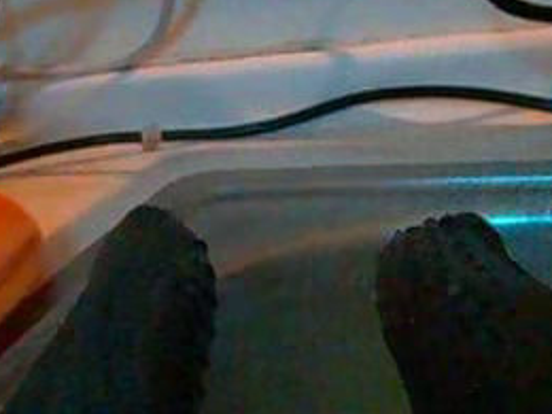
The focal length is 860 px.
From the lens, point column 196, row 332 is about 8.6 cm away.
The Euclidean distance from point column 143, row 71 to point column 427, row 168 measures 17.4 cm.
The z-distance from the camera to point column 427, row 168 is 32.9 cm.
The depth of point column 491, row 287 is 8.4 cm.
